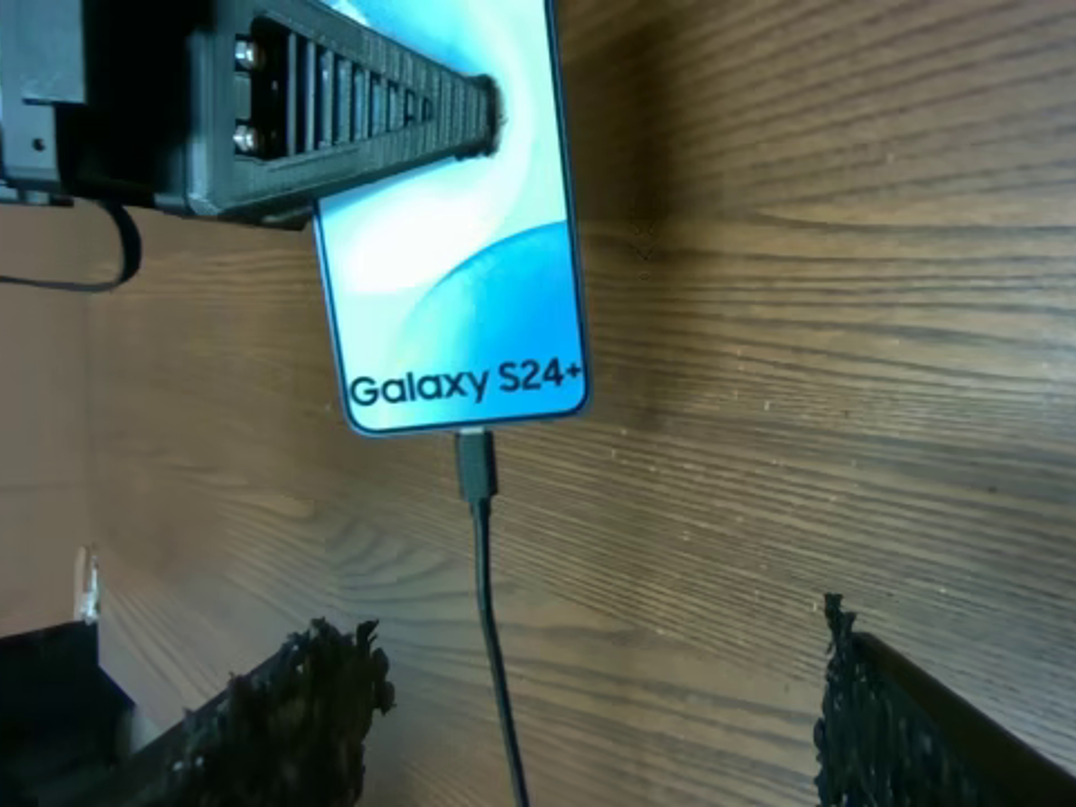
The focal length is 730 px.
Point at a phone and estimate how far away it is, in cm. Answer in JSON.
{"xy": [449, 261], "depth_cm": 20.9}
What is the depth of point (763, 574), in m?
0.259
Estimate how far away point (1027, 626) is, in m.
0.205
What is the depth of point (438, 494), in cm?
37.7
